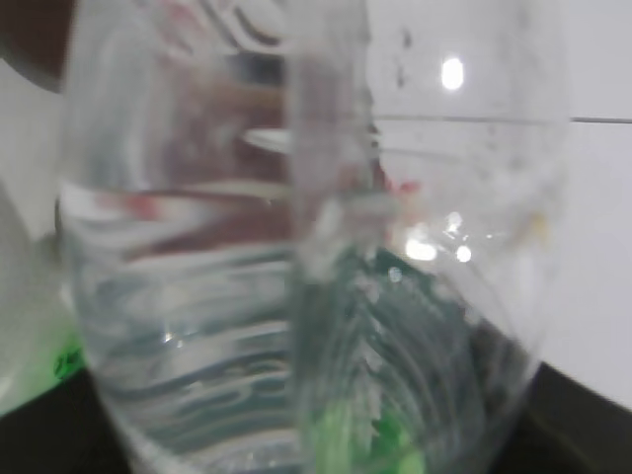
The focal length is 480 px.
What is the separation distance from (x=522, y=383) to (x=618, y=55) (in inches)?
15.30

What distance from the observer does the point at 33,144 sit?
19.0 centimetres

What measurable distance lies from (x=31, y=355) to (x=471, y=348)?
178 mm

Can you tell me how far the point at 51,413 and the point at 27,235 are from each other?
14.4cm

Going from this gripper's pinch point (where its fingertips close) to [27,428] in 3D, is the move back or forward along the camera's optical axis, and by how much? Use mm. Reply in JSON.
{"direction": "back", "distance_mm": 56}

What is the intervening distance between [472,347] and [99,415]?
2.42 inches

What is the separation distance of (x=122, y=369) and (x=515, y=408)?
0.202ft

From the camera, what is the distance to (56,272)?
205mm

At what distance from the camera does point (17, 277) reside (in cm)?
18.6

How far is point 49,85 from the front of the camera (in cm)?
19.8

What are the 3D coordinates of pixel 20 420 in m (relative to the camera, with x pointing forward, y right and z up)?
(0.067, -0.041, -0.028)

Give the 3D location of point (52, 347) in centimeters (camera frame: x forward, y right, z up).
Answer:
(20.3, -11.0, -5.3)

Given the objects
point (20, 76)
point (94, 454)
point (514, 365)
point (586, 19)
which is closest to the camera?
point (94, 454)

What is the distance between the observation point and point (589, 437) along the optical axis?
61 millimetres

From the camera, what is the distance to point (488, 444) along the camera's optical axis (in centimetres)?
7.2

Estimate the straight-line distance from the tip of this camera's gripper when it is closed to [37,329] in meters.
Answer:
0.135

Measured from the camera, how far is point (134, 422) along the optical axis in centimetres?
7.0

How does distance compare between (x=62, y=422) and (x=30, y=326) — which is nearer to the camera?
(x=62, y=422)

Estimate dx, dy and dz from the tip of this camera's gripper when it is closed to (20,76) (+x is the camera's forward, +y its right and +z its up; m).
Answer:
(0.062, -0.111, 0.079)

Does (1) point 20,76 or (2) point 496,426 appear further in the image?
(1) point 20,76

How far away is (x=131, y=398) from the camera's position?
7.3 cm

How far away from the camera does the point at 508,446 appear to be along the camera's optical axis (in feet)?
0.212

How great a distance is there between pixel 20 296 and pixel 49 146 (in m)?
0.061

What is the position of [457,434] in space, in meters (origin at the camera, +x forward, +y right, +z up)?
(0.087, 0.025, -0.038)

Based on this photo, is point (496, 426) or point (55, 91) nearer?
point (496, 426)

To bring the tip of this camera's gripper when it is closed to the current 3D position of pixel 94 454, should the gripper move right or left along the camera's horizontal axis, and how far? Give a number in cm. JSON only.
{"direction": "left", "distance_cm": 2.6}

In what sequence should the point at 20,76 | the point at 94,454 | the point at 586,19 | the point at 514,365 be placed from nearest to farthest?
1. the point at 94,454
2. the point at 514,365
3. the point at 20,76
4. the point at 586,19
